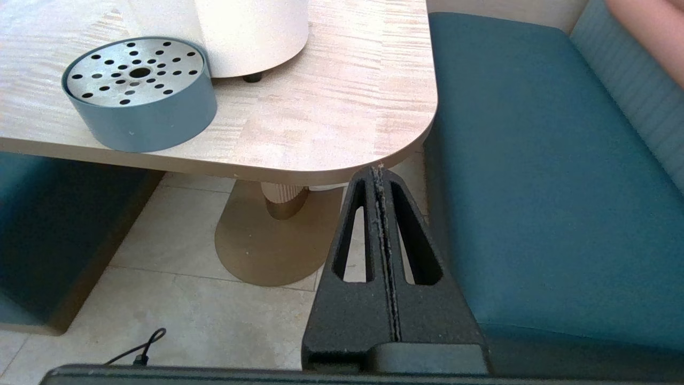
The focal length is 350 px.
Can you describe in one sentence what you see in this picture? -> A black gripper is in front of a light wood-look table that holds a round blue-grey container with a perforated metal top and a white rounded object, with teal padded benches on either side and a tiled floor below.
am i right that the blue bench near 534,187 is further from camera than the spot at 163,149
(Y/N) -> Y.
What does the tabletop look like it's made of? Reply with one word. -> Wood
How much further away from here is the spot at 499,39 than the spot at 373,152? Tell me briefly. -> Roughly 35.3 in.
